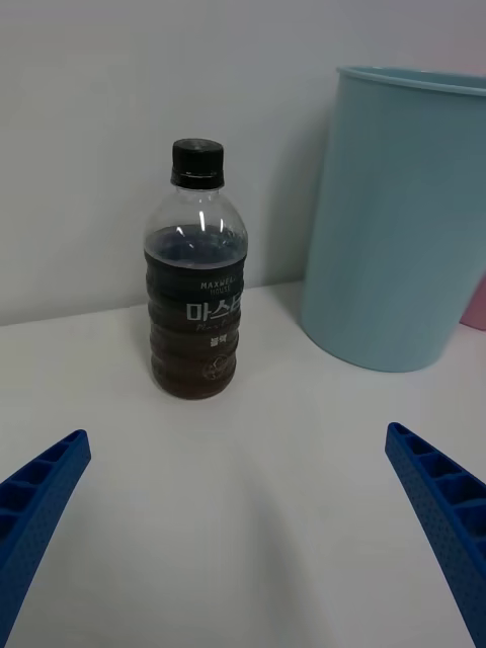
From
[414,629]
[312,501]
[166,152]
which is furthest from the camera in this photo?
[166,152]

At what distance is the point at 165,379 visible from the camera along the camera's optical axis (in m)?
0.308

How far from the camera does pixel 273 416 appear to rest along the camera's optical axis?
30.4 centimetres

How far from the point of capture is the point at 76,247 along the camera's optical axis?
0.366 meters

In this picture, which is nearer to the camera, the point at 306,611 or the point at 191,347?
the point at 306,611

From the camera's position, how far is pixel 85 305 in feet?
1.319

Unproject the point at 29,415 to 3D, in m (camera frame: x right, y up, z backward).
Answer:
(-0.155, -0.066, -0.290)

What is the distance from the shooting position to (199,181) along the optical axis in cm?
23.0

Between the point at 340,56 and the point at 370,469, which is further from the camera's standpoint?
the point at 340,56

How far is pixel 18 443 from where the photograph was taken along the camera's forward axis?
268 millimetres

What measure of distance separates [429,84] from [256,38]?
0.163 metres

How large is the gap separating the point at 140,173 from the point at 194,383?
0.629ft

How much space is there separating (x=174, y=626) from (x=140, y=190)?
32.0 centimetres

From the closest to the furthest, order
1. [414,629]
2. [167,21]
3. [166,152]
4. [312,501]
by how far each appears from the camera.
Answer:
[414,629] < [312,501] < [167,21] < [166,152]

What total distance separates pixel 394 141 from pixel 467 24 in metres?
0.233

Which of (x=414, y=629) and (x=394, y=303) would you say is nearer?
(x=414, y=629)

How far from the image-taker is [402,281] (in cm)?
30.3

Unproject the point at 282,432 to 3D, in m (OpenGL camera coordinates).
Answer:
(0.030, -0.078, -0.291)

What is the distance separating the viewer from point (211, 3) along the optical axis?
295mm

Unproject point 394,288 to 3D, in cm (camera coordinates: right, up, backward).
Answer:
(11.8, 3.0, -30.7)

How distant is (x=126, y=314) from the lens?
0.406m

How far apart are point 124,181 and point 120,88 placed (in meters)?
0.072

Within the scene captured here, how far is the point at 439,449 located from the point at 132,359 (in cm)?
25.5
